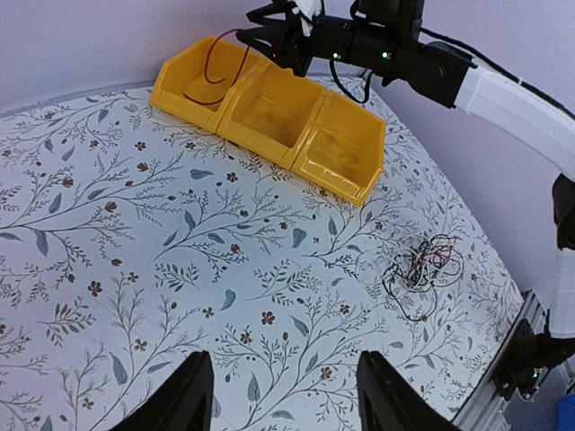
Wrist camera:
> How far back from pixel (129, 39) is the yellow bin at pixel (269, 112) along the optical axis? I need it in millimeters.
Just about 126 millimetres.
> How far is it from pixel (526, 196) over to the yellow bin at pixel (269, 112)? I need it in millimeters.
Approximately 587 millimetres.
> What distance is pixel (526, 196) from the camera at? I need it in millimeters.
542 millimetres or so.
